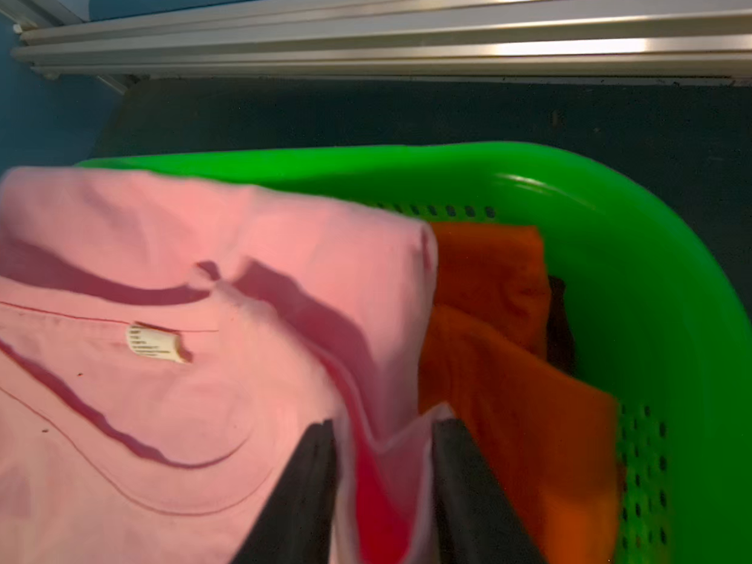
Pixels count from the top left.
Operator: up or down in the cam view to aim at the basket located at <665, 341>
Robot: Up
Operator: what depth is the pink t-shirt located at <117, 457> at
Robot: 192 millimetres
Operator: In the direction the fingers point, how far is the basket located at <665, 341> ahead of the jaws?
Robot: 26 millimetres
Operator: hmm, the pink t-shirt located at <117, 457>... left of my hand or right?
Robot: Left
Operator: Check whether the basket located at <665, 341> lies right of the TCP. (Y/N)
Robot: Y
